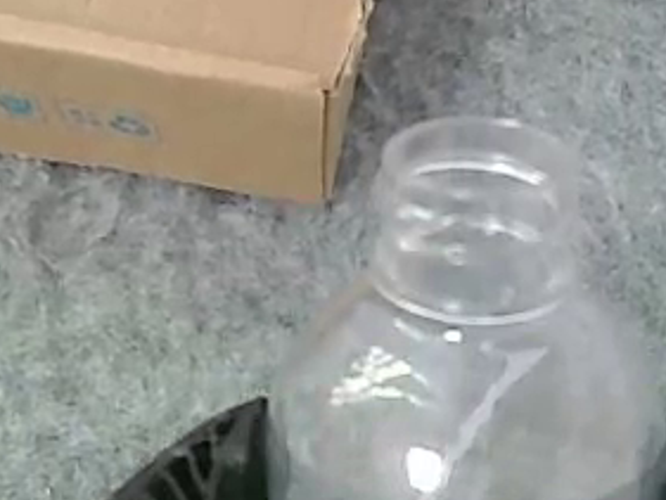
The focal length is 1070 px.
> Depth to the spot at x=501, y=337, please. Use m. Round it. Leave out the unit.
0.12
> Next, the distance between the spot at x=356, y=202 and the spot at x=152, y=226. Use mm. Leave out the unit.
45
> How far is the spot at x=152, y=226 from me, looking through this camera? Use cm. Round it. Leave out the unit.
24
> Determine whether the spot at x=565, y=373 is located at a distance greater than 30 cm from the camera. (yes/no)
No
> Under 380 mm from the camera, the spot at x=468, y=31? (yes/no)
Yes
